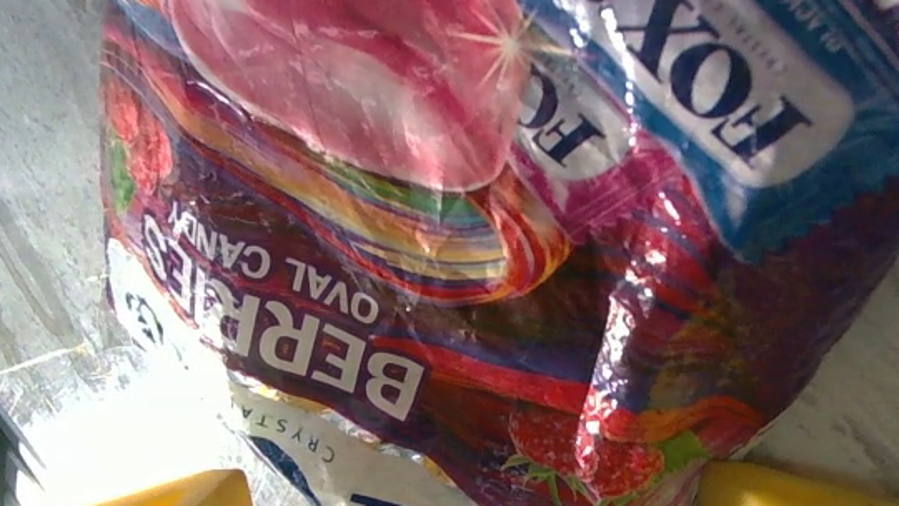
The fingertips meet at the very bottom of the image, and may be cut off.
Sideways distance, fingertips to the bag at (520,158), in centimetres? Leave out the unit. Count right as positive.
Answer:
+0.4
